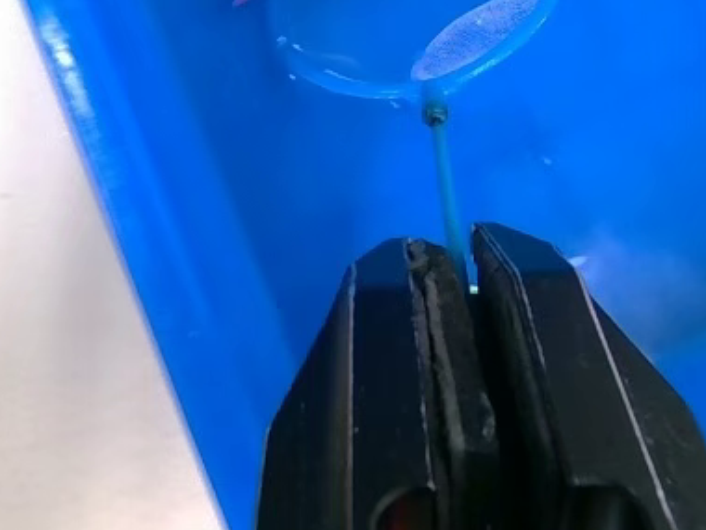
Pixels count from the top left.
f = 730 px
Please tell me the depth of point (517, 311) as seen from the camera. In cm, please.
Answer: 7.0
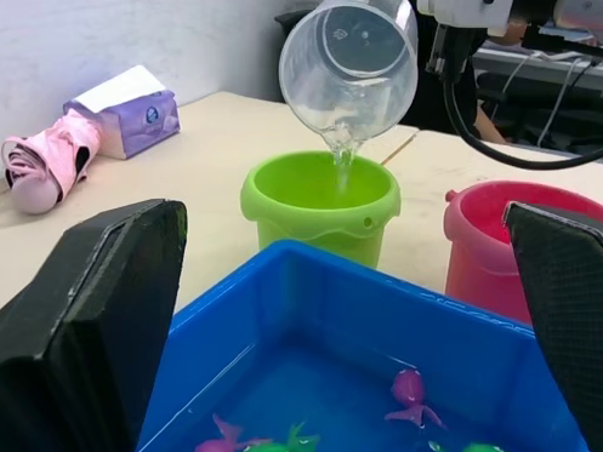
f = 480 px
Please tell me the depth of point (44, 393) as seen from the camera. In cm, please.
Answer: 5.7
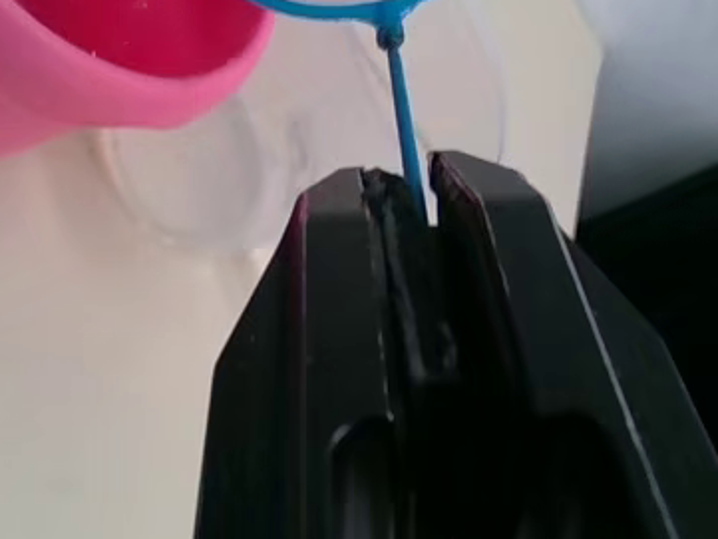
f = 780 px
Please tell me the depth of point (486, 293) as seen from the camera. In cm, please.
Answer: 6.5
